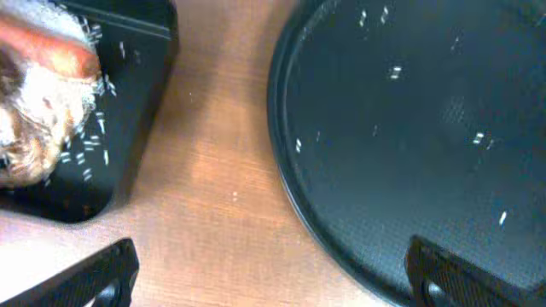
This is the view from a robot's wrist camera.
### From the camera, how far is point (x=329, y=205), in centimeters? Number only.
23.4

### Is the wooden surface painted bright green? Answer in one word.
No

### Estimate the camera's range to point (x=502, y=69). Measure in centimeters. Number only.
27.4

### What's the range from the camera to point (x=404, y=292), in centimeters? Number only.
22.1

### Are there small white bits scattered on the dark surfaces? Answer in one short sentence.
Yes, small white bits are scattered on them.

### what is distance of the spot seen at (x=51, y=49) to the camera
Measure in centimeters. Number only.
20.3

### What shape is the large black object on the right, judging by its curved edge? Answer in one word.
Round

